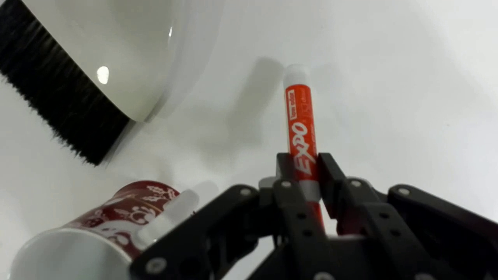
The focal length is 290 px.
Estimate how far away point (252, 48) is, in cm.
21.4
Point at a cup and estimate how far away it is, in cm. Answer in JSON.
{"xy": [87, 250], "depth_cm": 22.5}
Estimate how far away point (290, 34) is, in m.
0.209
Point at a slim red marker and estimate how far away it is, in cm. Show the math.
Location: (300, 119)
Edges: (288, 146), (315, 143)
Size in the image = √((315 − 288)² + (146 − 143)²) = 27 px
Real size ≈ 1.6 cm
Depth = focal length × real size / size in the image = 290 × 1.6 / 27 = 17.2 cm
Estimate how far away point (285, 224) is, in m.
0.093
